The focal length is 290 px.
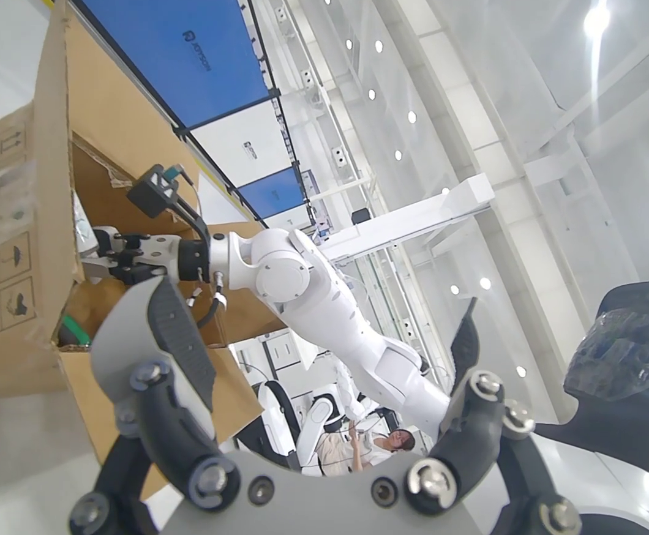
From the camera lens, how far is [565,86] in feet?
11.636

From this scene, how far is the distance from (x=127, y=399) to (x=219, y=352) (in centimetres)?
39.3

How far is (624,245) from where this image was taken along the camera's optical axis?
11.788 ft

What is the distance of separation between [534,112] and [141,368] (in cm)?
537.7

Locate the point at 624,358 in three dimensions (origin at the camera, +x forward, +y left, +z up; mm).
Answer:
(376, -419, -126)

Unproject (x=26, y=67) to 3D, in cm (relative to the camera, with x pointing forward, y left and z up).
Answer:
(123.7, 135.6, 91.5)

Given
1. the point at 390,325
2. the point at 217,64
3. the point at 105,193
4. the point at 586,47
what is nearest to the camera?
the point at 105,193

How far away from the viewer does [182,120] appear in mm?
2803

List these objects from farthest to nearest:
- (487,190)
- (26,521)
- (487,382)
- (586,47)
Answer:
(487,190), (586,47), (26,521), (487,382)

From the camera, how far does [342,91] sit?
6662 millimetres

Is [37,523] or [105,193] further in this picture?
[105,193]

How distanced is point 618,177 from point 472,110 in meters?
2.204

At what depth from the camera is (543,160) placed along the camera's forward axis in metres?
4.159

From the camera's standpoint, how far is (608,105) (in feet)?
10.584

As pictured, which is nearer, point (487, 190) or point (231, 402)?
point (231, 402)

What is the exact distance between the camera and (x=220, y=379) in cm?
39.5

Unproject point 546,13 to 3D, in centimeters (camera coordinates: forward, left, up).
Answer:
(337.5, -267.4, 308.3)

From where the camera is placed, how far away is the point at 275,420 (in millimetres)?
2030

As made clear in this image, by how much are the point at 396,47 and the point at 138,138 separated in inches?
257.08

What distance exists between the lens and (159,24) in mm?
2000

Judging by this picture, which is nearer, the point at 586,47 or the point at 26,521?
the point at 26,521

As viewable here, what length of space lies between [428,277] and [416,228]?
2.006 m

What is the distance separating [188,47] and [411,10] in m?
4.460
